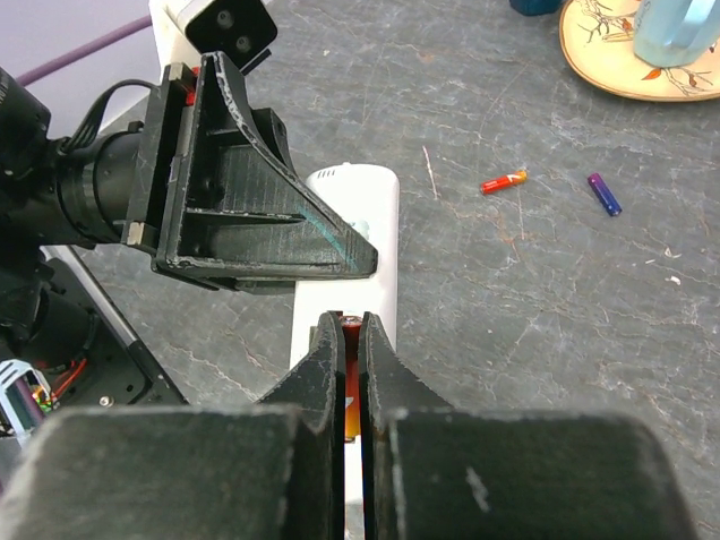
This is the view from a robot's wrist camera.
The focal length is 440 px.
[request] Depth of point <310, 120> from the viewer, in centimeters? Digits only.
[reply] 50.2
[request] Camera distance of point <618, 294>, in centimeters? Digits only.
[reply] 35.9
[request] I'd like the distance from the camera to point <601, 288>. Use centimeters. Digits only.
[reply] 36.4
